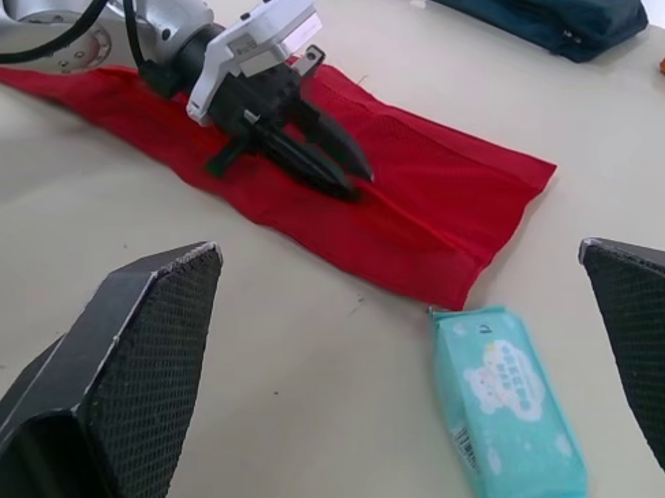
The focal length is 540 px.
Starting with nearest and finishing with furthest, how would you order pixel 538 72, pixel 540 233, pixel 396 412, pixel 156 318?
pixel 156 318, pixel 396 412, pixel 540 233, pixel 538 72

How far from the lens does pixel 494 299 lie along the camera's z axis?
0.935 ft

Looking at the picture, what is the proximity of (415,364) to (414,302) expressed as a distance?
4.0cm

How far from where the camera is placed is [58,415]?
0.187 feet

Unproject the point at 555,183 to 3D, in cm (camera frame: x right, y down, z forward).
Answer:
(15.8, -4.7, 36.7)

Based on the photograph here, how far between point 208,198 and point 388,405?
0.171 metres

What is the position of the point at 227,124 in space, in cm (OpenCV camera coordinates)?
(-6.3, -7.6, 32.0)

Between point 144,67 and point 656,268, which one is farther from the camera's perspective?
point 144,67

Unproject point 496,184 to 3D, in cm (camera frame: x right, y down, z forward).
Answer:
(11.1, -4.4, 35.3)

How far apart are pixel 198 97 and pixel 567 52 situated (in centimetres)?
40.1

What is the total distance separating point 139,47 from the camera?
32.3 cm

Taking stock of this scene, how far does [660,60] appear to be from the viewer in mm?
548

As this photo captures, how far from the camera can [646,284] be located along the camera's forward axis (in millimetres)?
79

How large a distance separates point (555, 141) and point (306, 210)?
0.220 meters

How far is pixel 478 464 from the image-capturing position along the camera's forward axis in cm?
21.1

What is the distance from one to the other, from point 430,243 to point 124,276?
9.44 inches

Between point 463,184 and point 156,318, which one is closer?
point 156,318

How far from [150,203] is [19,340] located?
0.106 m

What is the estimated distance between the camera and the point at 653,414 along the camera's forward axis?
0.079 metres

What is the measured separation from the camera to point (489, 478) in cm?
20.5

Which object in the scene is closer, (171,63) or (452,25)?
(171,63)

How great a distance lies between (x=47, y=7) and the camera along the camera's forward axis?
0.297m

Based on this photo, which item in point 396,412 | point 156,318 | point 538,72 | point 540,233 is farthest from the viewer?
point 538,72
